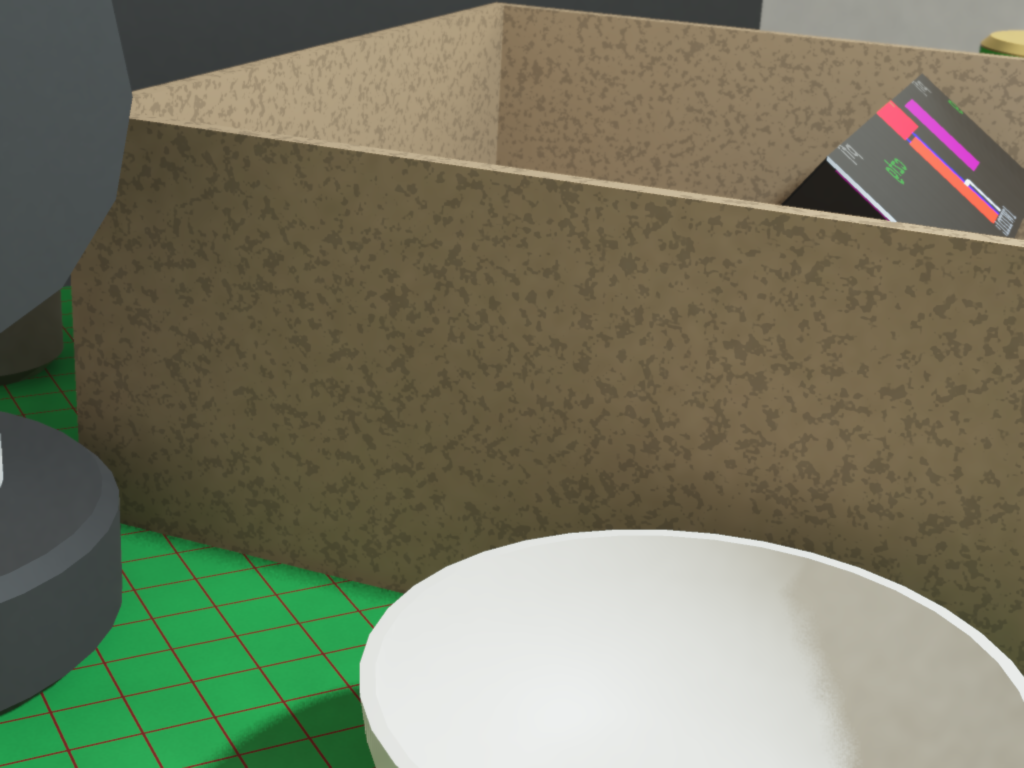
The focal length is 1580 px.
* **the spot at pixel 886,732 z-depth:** 0.344 meters
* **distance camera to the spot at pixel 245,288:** 0.421 meters
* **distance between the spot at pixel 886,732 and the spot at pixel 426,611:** 0.103 meters
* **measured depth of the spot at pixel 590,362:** 0.389 meters
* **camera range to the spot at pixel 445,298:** 0.399 meters
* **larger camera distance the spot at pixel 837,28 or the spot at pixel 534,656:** the spot at pixel 837,28
